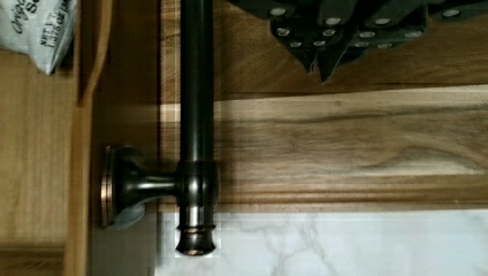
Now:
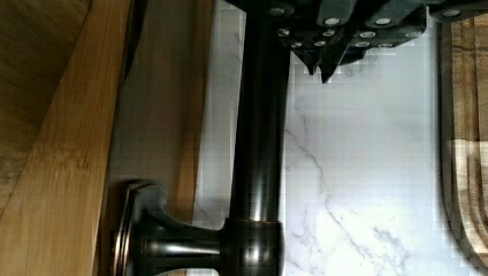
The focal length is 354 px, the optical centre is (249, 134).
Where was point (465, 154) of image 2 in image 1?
hidden
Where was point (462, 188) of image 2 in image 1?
hidden
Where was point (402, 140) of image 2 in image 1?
hidden
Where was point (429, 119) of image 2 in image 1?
hidden
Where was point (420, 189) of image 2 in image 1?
hidden
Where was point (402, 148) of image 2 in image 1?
hidden
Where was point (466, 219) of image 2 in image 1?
hidden
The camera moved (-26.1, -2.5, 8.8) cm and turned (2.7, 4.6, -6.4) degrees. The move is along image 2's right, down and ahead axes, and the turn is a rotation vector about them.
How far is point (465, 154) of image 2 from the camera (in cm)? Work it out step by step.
In image 1: hidden, so can't triangulate
Estimated depth ≈ 21.0 cm
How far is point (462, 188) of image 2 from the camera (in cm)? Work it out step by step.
In image 1: hidden, so can't triangulate
Estimated depth ≈ 20.6 cm
